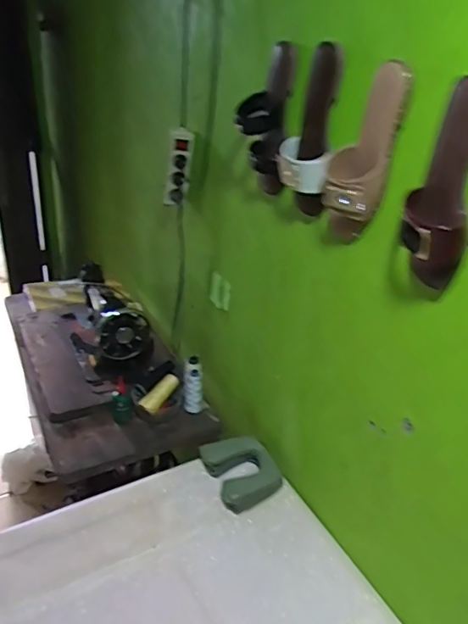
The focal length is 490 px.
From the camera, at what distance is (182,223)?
4.216 feet

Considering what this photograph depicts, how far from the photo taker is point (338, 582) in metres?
0.858

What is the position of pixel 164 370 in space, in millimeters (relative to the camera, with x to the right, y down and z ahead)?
(-177, 149, 1242)

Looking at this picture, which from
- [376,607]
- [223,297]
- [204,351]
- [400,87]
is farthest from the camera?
[204,351]

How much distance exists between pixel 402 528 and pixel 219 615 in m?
0.328

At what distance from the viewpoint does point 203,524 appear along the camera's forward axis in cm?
93.1

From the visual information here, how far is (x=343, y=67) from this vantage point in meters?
0.668

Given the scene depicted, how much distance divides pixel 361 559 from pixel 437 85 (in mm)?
766

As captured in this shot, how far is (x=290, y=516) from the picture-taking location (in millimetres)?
967

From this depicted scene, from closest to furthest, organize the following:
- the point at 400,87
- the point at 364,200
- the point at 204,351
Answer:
the point at 400,87, the point at 364,200, the point at 204,351

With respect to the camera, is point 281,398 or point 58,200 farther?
point 58,200

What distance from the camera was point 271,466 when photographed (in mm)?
1040

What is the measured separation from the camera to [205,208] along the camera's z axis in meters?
1.168

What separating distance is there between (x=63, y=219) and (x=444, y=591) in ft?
8.228

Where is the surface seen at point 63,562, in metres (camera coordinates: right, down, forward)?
(-0.292, 0.428, 0.830)

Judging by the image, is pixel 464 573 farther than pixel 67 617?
No

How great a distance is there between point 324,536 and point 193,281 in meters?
0.707

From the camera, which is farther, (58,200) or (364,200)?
(58,200)

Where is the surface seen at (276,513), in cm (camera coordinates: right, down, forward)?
(8.6, 40.3, 97.2)

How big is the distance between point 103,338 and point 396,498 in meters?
0.737

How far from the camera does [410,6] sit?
0.575 meters

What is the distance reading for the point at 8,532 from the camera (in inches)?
34.00

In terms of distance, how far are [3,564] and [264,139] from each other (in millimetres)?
850
